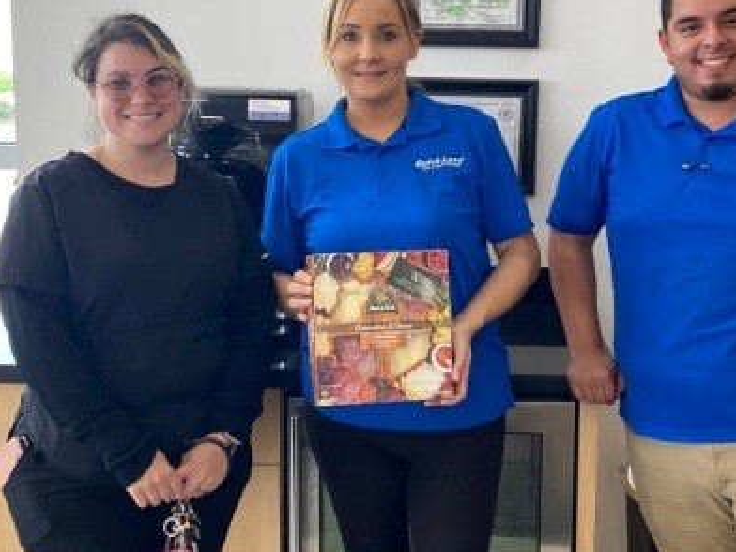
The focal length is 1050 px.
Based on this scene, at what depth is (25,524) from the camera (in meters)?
1.57

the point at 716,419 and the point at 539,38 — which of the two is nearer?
the point at 716,419

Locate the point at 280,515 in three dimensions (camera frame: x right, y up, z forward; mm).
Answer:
(-175, -481, 2127)

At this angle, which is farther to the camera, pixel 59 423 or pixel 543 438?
pixel 543 438

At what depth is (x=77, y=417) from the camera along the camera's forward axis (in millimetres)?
1529

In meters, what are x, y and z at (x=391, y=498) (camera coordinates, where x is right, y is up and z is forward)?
(0.04, -0.36, 1.69)

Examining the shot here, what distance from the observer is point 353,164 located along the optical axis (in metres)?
1.67

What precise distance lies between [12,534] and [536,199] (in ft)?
4.59

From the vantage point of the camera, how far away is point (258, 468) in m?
2.10

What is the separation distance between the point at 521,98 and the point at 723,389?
3.50ft

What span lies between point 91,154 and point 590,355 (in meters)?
0.91

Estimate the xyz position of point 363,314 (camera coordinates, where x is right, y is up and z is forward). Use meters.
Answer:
(-0.01, -0.06, 1.65)

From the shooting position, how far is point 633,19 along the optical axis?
2483 mm

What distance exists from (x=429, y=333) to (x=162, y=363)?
0.41 m

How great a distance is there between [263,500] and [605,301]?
3.32 ft

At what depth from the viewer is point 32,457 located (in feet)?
5.30

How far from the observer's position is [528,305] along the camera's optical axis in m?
2.53

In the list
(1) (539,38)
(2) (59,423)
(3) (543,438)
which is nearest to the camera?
(2) (59,423)

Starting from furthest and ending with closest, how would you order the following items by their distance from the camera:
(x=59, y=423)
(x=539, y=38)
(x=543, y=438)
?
(x=539, y=38) → (x=543, y=438) → (x=59, y=423)

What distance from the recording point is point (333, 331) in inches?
65.4

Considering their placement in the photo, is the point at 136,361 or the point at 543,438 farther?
the point at 543,438

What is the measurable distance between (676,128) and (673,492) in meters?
0.60

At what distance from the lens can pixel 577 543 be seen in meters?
2.08
